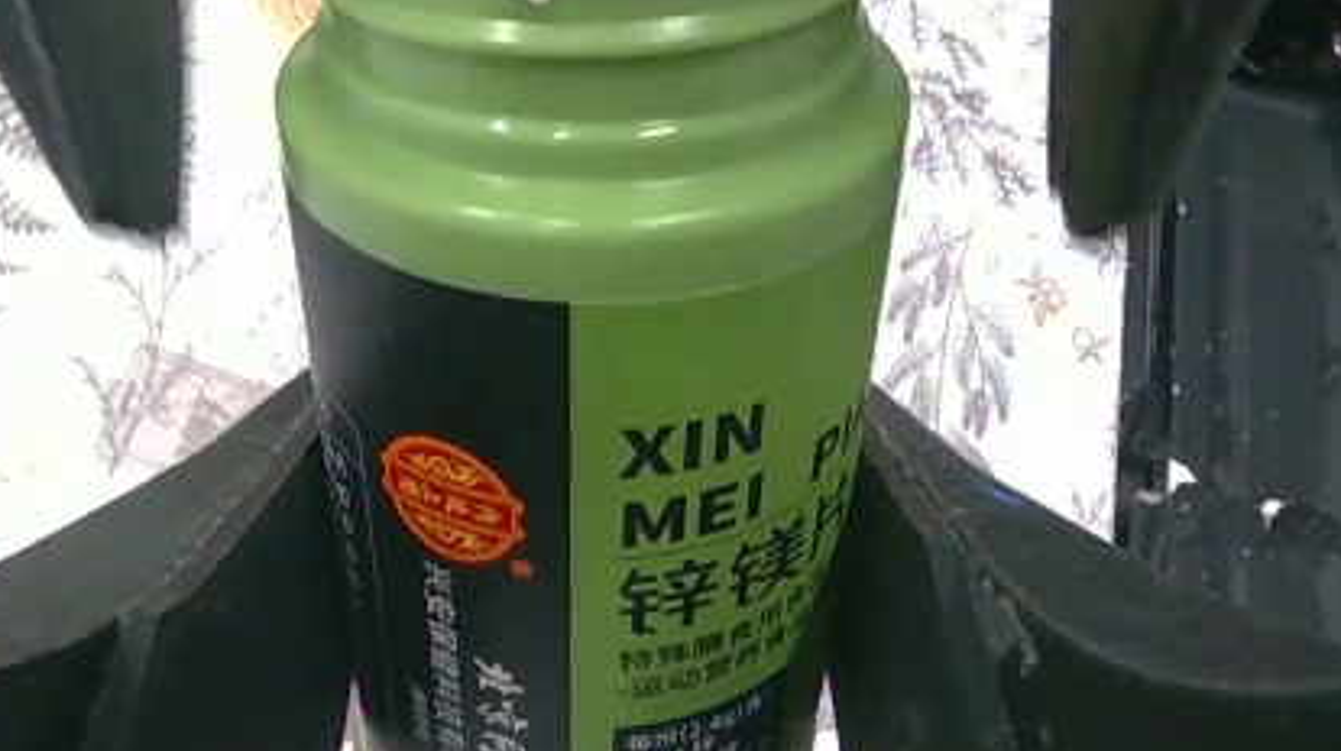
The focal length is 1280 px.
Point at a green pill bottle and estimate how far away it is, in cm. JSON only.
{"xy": [591, 95], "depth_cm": 7.8}
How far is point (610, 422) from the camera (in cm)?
8.7
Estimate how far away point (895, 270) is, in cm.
34.1
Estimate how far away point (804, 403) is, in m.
0.09
